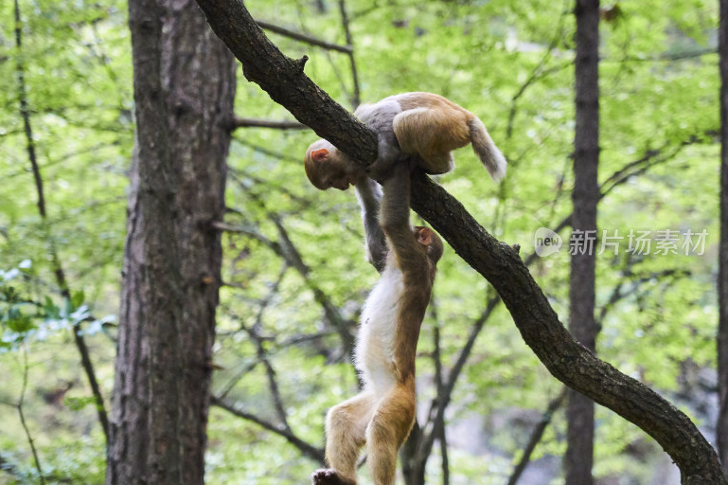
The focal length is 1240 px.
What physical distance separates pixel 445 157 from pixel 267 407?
19519 millimetres

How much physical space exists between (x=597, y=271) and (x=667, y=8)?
125 inches

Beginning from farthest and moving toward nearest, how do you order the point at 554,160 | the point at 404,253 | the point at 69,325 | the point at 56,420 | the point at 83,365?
the point at 56,420
the point at 554,160
the point at 83,365
the point at 69,325
the point at 404,253

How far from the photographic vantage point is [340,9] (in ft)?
49.9

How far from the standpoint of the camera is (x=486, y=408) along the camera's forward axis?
17.5 metres

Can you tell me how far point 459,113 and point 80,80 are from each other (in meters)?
7.17

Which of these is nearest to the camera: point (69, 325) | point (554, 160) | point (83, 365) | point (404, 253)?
point (404, 253)

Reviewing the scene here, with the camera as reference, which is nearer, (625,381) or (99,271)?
(625,381)

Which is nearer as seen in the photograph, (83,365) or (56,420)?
(83,365)

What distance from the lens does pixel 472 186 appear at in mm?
14295

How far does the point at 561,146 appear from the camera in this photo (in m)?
14.9

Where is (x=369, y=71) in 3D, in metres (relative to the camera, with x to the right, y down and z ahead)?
(0.07, -2.07, 15.01)

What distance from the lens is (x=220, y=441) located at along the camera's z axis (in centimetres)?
2311

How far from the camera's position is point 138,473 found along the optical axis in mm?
8291

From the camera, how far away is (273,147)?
15673mm

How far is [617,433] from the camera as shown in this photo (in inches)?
661

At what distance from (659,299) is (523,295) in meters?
10.1

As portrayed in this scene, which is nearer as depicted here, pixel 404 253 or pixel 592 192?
pixel 404 253

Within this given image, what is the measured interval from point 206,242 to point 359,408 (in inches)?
149

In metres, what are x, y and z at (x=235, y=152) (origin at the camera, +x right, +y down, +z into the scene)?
(-1.69, -1.17, 16.24)

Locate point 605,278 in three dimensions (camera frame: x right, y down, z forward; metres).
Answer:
(2.97, 0.44, 15.25)

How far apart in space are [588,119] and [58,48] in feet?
16.9

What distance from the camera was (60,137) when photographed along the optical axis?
13.4 metres
